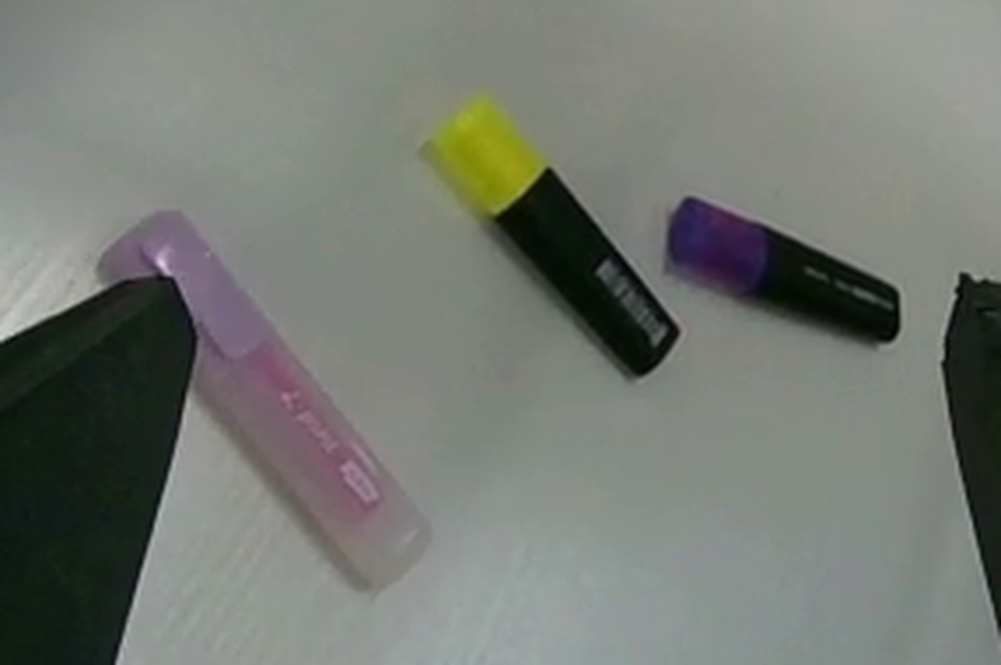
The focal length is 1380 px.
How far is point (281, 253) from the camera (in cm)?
39.5
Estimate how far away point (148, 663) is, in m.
0.33
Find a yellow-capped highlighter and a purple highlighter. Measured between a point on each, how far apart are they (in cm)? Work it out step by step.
Yellow-capped highlighter: pixel (481, 155), depth ≈ 43.5 cm
Purple highlighter: pixel (257, 383), depth ≈ 36.6 cm
Difference across the image ≈ 8.0 cm
Depth difference = 43.5 − 36.6 = 6.9 cm
Straight-line distance = √(difference across the image² + depth difference²) = √(8.0² + 6.9²) = 10.6 cm
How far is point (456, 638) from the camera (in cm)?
38.3
